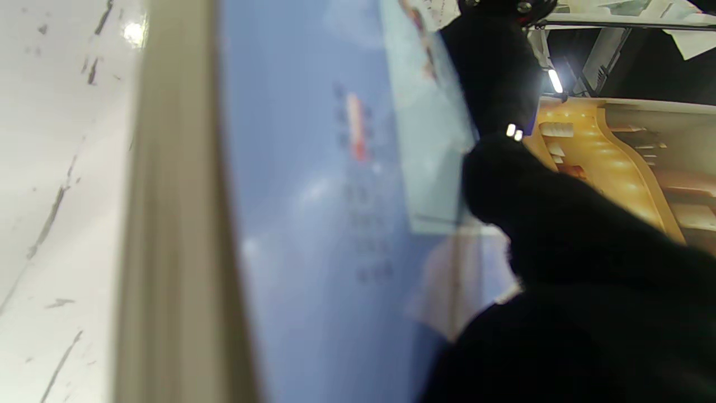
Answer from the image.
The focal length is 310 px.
- the depth at the surface at column 95, row 184? (Unit: inches)
- 7.1 in
- The surface at column 41, row 117 is less than 12 in from camera, true?
- yes
- Depth of the surface at column 55, row 168 from the viewer? (Unit: inches)
- 6.2 in
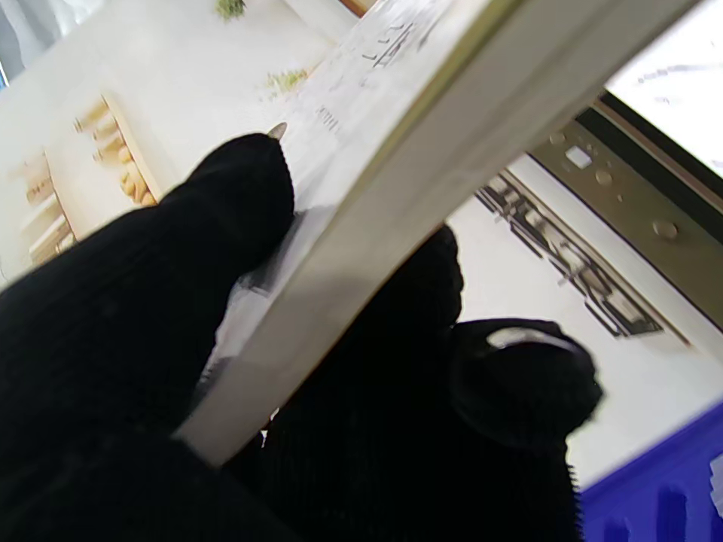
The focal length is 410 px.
- the depth at the surface at column 84, row 63? (Unit: inches)
- 36.8 in
- The surface at column 684, row 383 is less than 24 in from camera, true?
- yes
- Depth of the surface at column 8, row 196 from the viewer? (Unit: inches)
- 34.3 in
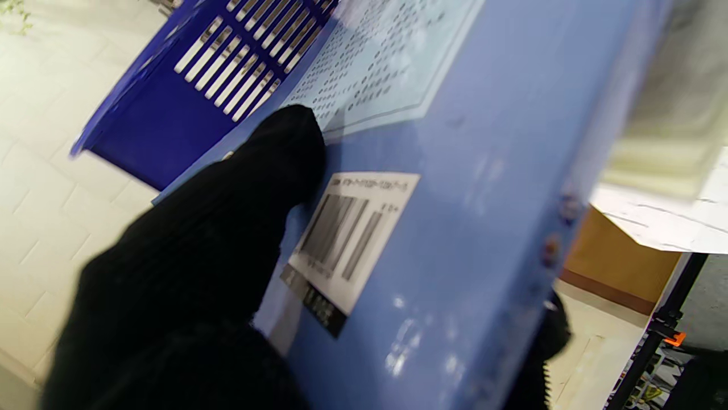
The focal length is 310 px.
- the depth at the black stand leg near column 649, row 351? (Unit: inches)
- 21.1 in
- The surface at column 55, row 175 is less than 30 in from camera, true?
- yes
- Depth of the surface at column 101, row 247 from the viewer? (Unit: inches)
- 18.9 in
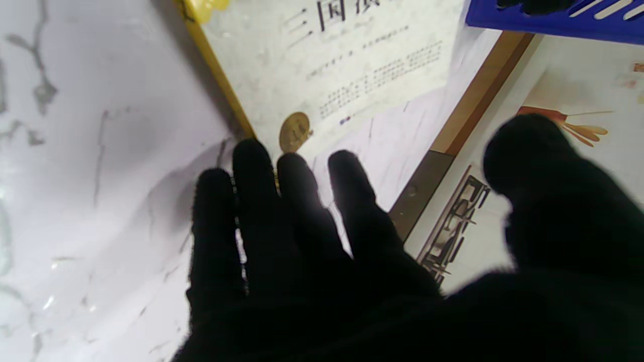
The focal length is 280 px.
- the depth at the surface at column 131, row 343? (Unit: inches)
- 5.3 in
- The gold seal near column 295, row 131 is less than 4 in from camera, true?
- no
- Depth of the surface at column 134, row 106 from the viewer? (Unit: inches)
- 3.9 in
